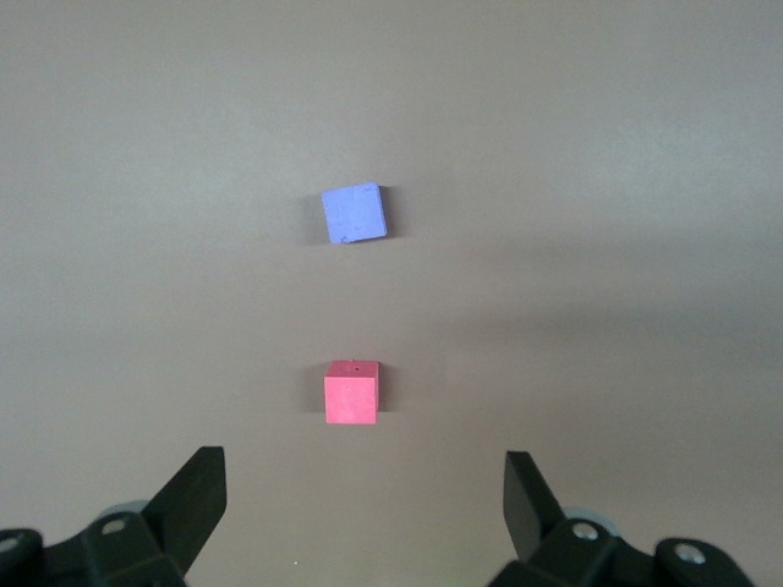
what's the in-plane offset to the bluish-purple cube seen at (355,208) from the tool tip's line
Roughly is fine.
left: 3 cm; up: 13 cm
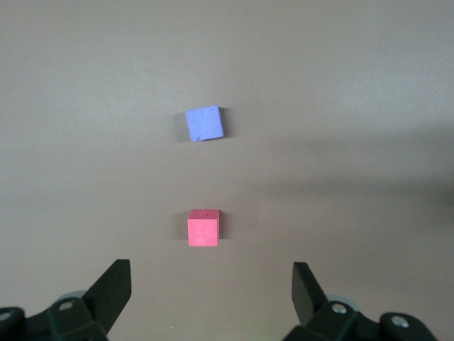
what's the in-plane offset to the bluish-purple cube seen at (203,120) from the tool tip's line
Roughly is fine.
left: 4 cm; up: 13 cm
